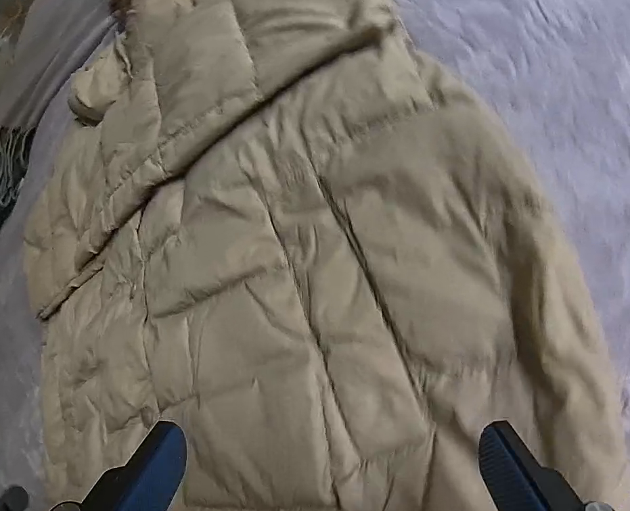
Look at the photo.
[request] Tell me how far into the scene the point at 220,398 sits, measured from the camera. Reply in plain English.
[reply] It's 216 millimetres away.
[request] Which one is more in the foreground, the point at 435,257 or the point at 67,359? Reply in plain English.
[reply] That's the point at 435,257.
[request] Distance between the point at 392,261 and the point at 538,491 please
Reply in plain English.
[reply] Looks like 122 millimetres.
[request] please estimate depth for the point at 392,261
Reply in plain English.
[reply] It's roughly 180 millimetres from the lens.
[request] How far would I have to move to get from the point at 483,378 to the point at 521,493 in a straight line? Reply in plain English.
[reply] It comes to 76 millimetres.
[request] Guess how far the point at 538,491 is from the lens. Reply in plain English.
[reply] It's 67 millimetres away.
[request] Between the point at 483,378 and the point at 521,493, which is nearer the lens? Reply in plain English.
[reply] The point at 521,493 is closest.
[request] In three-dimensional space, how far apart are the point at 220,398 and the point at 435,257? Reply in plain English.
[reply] About 137 millimetres, straight-line.
